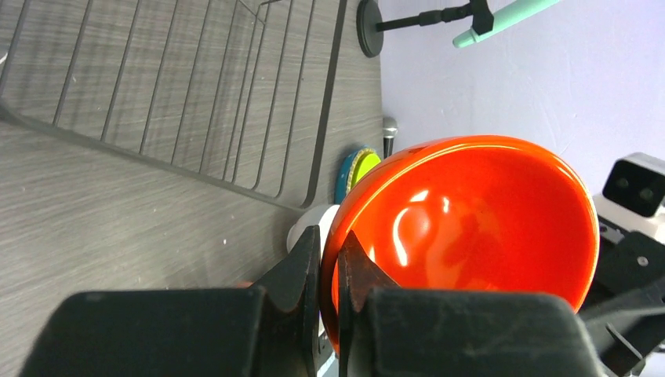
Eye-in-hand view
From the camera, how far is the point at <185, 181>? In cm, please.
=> 33.7 cm
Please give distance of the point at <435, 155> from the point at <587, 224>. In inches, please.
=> 2.8 in
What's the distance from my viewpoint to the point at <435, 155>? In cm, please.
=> 11.4 cm
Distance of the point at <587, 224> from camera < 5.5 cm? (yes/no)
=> no
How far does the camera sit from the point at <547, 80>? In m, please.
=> 0.662 m
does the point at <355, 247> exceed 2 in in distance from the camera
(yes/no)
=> yes
